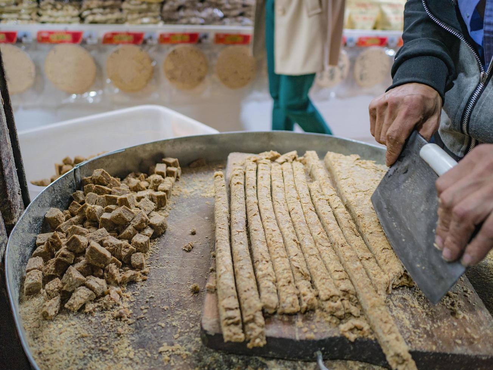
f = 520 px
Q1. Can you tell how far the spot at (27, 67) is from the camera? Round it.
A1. around 1.5 metres

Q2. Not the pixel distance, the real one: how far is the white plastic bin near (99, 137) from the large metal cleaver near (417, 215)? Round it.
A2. around 0.8 metres

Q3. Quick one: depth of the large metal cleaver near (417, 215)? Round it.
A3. around 0.8 metres

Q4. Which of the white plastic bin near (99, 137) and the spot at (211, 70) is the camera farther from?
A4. the spot at (211, 70)

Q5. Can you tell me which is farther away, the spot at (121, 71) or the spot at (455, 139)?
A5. the spot at (121, 71)

